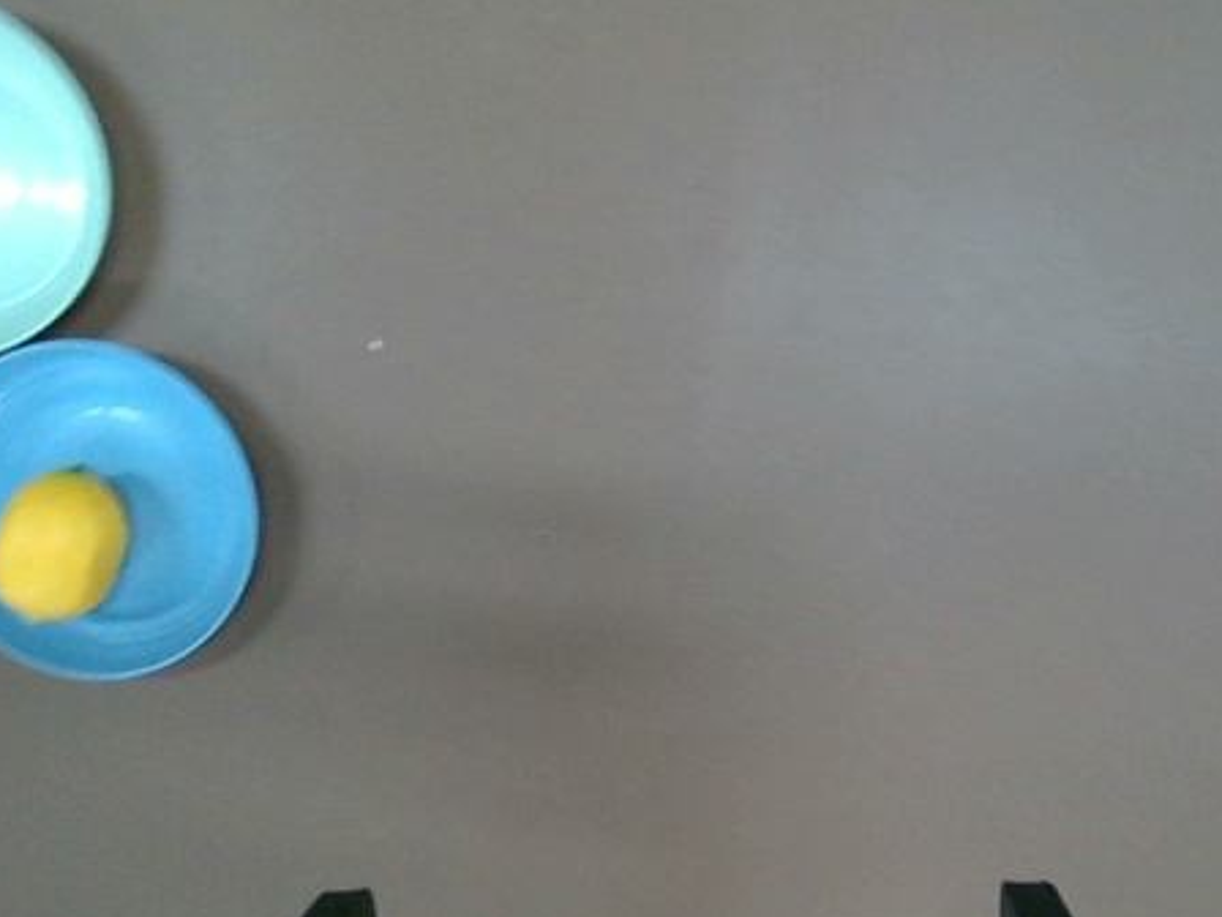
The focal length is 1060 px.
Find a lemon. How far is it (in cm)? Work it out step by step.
Pixel: (58, 547)
Edge pixels: (24, 617), (94, 478)
Apparent size = sqrt((94 - 24)^2 + (617 - 478)^2) = 156 px
Real size ≈ 8.4 cm
Distance = focal length * real size / apparent size = 1060 * 8.4 / 156 = 57.1 cm
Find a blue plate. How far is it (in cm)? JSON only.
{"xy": [181, 446], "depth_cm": 60.9}
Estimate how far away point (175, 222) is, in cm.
60.2
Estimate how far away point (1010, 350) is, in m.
0.607
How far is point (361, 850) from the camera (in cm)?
65.6
